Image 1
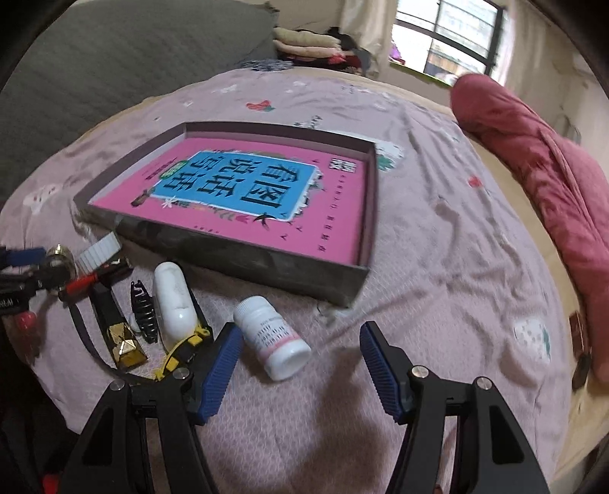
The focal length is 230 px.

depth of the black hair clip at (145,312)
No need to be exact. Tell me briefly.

I'd say 5 inches.

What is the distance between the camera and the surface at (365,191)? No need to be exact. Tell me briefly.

The surface at (365,191) sits about 9 inches away.

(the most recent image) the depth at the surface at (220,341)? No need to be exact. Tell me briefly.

Depth: 4 inches.

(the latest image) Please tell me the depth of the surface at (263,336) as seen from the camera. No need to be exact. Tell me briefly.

About 5 inches from the camera.

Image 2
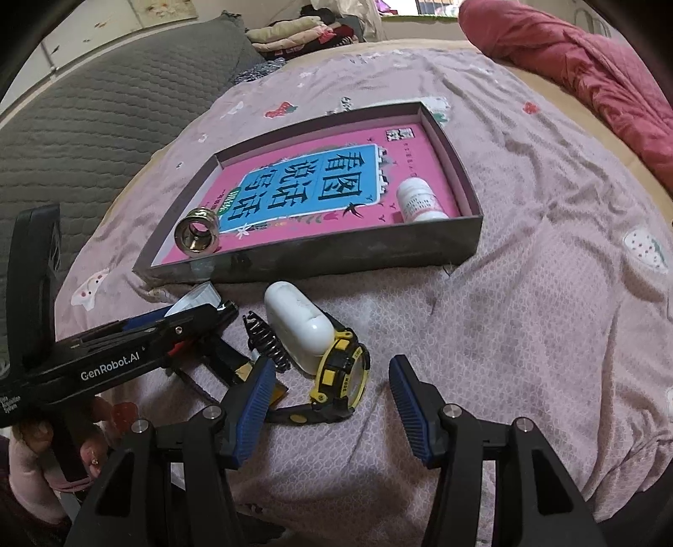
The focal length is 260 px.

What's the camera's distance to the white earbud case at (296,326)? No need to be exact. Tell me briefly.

Around 5 inches.

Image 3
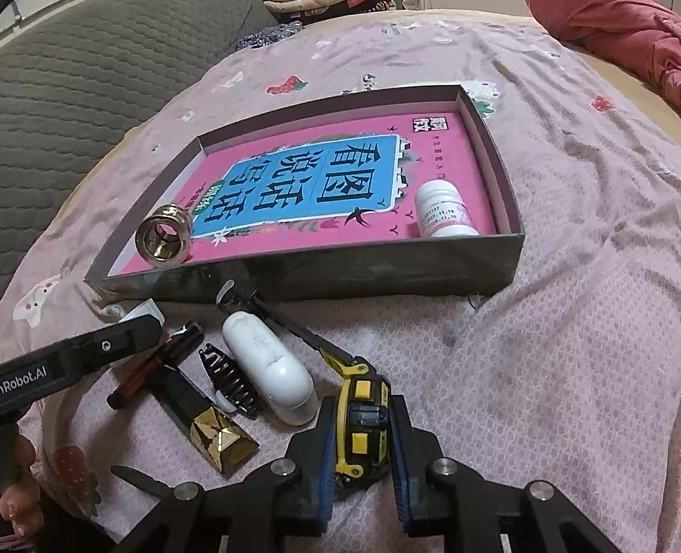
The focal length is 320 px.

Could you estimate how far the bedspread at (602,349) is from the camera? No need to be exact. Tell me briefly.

Maybe 4 inches.

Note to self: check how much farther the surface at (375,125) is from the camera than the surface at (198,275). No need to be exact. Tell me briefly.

5 inches, approximately.

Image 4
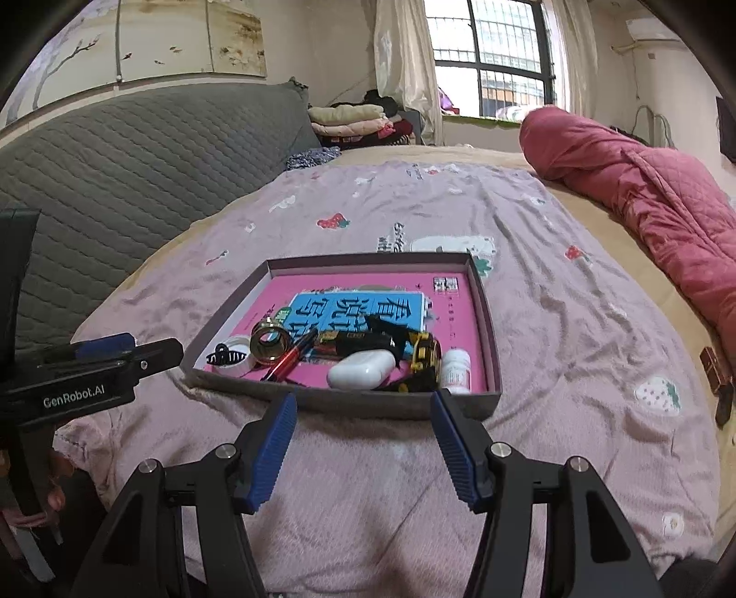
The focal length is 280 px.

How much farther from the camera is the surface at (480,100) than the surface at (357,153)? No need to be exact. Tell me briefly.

37 inches behind.

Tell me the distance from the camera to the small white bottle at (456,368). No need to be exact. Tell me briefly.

Close to 8 inches.

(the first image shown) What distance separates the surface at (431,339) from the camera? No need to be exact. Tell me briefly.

5 inches, roughly.

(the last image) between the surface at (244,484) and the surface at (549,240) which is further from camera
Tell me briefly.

Farther: the surface at (549,240)

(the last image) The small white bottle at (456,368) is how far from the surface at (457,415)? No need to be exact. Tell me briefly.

Roughly 5 inches in a straight line.

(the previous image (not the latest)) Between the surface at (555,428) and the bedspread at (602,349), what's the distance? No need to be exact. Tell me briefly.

They're about 2 inches apart.

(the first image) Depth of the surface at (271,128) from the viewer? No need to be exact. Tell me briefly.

It's 11 inches away.

